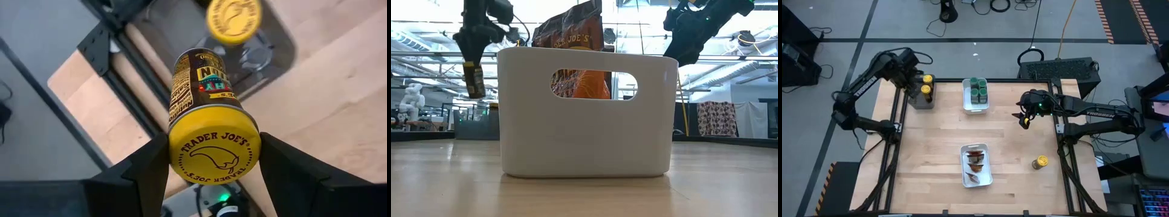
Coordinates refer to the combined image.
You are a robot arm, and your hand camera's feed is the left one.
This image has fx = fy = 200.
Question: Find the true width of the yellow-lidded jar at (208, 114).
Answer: 4.0 centimetres

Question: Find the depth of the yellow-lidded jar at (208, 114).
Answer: 8.5 centimetres

